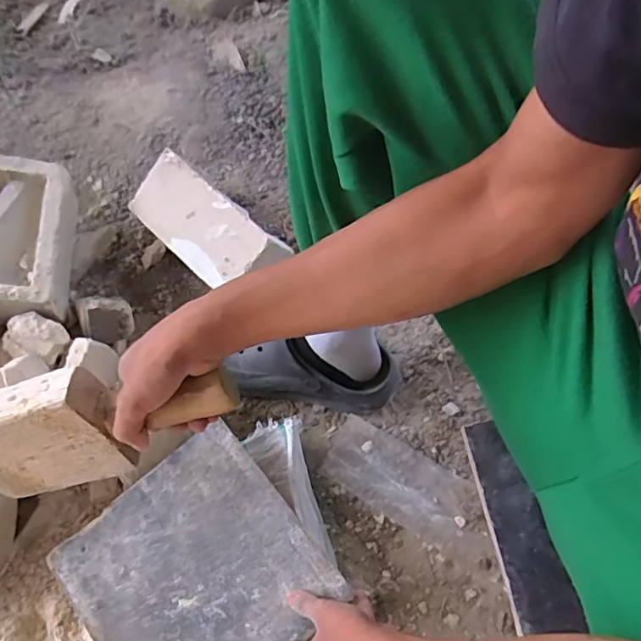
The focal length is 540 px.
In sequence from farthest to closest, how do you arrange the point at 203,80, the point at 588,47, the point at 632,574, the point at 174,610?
the point at 203,80 → the point at 174,610 → the point at 632,574 → the point at 588,47

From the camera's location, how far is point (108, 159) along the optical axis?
0.882m

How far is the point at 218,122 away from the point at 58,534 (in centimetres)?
67.3

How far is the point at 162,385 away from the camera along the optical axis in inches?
15.91

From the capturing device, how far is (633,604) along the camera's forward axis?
340mm

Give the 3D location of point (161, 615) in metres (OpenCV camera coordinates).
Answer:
(-0.166, 0.309, 0.524)

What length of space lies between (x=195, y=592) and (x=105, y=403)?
0.237 metres

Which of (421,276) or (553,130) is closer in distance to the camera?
(553,130)

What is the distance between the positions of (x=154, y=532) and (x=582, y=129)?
0.532 m

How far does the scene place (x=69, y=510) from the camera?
63.4cm

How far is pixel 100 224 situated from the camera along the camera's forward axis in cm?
84.1

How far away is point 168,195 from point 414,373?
1.311 ft

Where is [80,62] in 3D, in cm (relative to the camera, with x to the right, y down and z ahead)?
(-48.9, -51.6, 115.4)

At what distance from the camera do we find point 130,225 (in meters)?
0.839

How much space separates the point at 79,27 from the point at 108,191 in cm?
69.5

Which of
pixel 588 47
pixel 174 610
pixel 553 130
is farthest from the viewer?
pixel 174 610

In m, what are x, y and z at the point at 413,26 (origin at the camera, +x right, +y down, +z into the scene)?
(0.053, -0.168, 0.335)

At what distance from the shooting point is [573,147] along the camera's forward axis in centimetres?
30.1

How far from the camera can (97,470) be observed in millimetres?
468

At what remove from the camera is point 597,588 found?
1.224ft

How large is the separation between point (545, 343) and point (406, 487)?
315 mm

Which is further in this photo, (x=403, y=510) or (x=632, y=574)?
(x=403, y=510)

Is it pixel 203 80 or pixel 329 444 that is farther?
pixel 203 80
